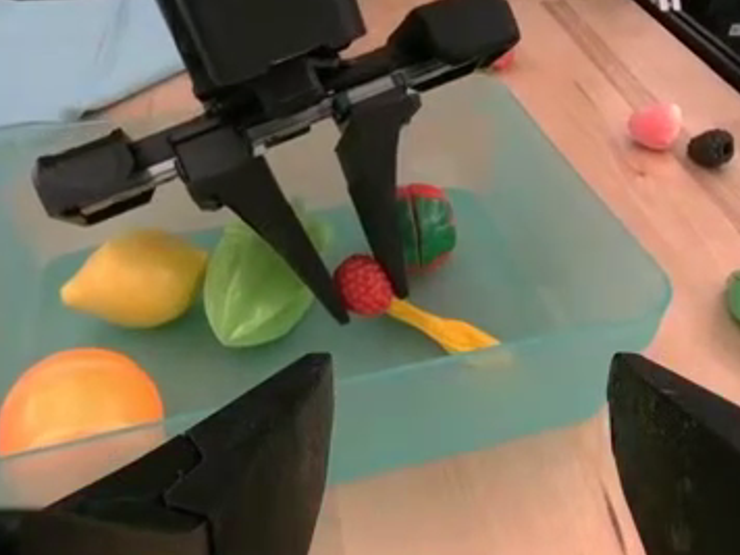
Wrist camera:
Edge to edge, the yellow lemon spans 4.7 cm.
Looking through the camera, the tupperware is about 27.8 cm away.
